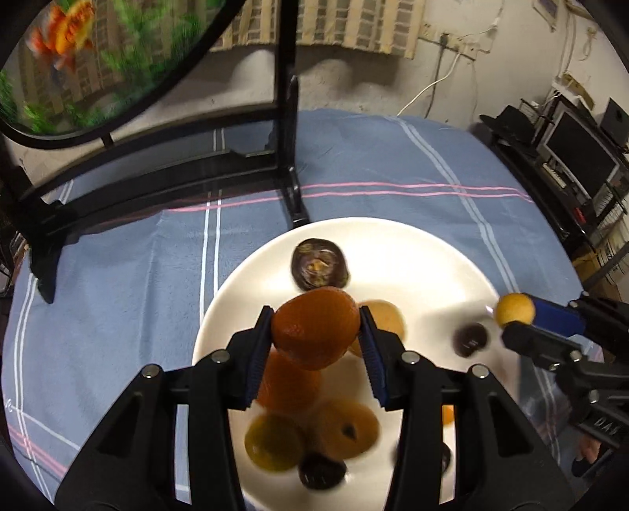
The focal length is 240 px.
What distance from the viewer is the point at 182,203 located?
247 millimetres

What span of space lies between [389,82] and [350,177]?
0.757 metres

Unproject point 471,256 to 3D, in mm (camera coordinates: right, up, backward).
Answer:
(171, -8, -222)

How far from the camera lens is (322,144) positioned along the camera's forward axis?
312mm

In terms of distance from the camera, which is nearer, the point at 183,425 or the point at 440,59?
the point at 183,425

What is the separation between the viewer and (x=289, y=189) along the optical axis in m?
0.221

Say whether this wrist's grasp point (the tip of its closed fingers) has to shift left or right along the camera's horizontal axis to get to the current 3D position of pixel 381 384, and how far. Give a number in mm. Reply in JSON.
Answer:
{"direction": "right", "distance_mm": 23}

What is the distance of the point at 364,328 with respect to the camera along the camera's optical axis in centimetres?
10.4

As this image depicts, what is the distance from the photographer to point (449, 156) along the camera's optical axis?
322 millimetres

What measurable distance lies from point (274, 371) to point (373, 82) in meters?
0.954

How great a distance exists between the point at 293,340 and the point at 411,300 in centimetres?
13.5

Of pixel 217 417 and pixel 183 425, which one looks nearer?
pixel 217 417

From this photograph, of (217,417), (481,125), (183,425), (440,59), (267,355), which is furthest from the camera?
(481,125)

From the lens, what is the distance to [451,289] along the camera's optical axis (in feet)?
0.632

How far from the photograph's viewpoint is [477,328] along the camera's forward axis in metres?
0.159

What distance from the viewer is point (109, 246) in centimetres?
20.3

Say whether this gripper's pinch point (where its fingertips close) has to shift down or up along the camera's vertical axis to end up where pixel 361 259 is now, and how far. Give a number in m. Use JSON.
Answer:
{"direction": "up", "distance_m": 0.026}

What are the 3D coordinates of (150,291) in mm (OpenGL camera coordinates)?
(-149, -39, -181)

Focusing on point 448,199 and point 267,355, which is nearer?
point 267,355

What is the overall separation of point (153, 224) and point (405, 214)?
27.8 cm

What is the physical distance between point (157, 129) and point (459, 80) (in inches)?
44.41

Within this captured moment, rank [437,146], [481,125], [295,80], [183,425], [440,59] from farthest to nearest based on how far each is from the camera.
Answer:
[481,125] > [440,59] > [437,146] > [295,80] > [183,425]

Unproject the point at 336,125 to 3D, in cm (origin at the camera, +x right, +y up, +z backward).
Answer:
(3.5, 19.6, -34.5)

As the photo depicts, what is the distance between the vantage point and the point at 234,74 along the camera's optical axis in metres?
0.620

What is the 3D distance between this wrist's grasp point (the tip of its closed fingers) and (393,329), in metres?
0.063

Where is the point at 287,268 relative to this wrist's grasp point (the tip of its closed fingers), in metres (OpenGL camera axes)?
(-0.020, 0.020, -0.058)

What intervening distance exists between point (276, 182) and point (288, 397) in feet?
0.663
